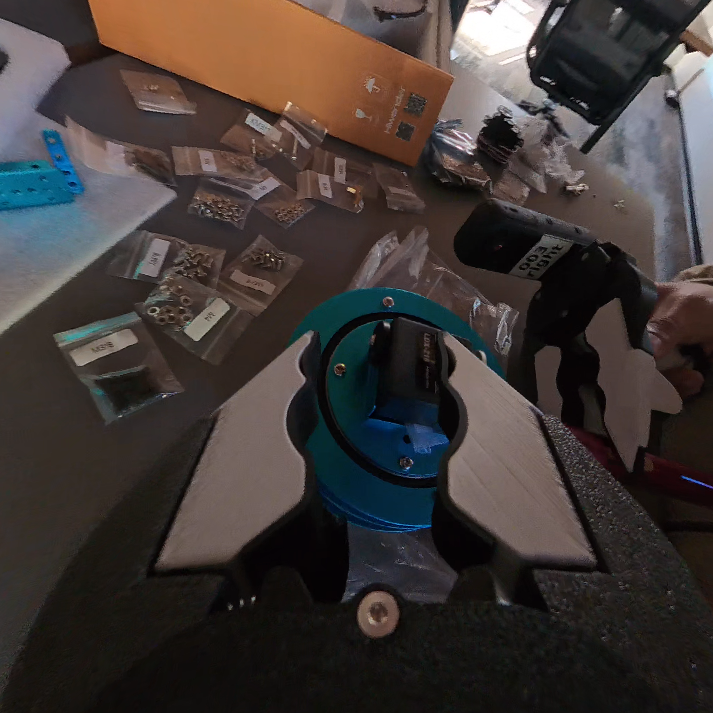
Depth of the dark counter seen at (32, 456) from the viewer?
Approximately 18.7 centimetres.

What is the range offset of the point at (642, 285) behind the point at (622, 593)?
Approximately 14.5 centimetres.

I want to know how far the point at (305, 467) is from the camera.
Approximately 7.8 centimetres.

